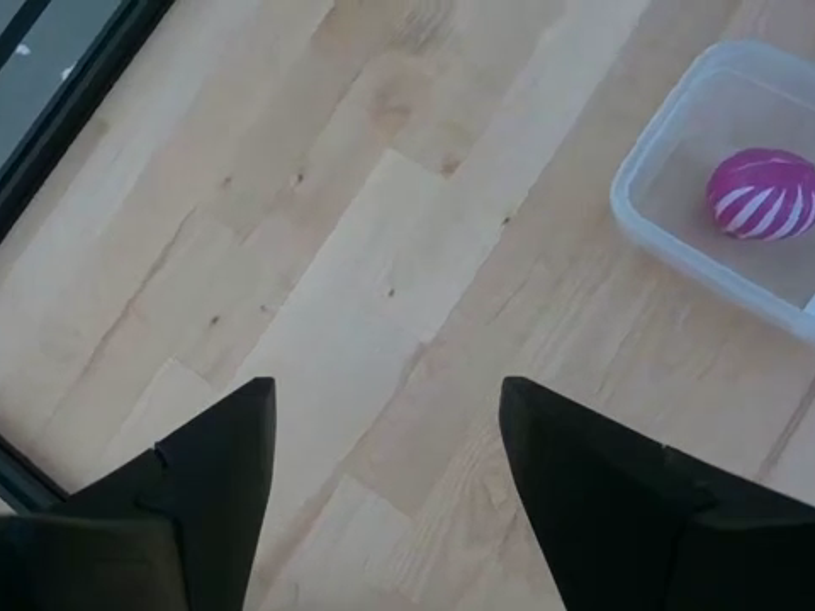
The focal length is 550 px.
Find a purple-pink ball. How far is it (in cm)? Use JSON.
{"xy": [766, 185], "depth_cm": 27.6}
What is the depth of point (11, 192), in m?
0.385
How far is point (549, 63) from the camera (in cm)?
35.7
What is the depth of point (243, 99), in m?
0.387
